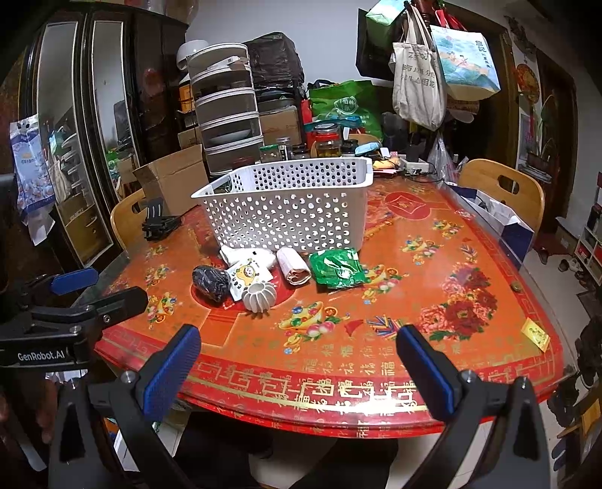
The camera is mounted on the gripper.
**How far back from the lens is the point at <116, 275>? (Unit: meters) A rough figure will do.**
0.43 meters

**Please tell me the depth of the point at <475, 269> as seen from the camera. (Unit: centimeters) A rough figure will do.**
29 centimeters

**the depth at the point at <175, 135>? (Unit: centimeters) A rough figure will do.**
108 centimeters

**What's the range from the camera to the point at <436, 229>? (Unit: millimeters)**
403 millimeters

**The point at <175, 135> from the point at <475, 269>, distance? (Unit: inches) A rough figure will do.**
58 inches

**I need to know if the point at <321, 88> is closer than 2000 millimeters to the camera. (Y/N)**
Y

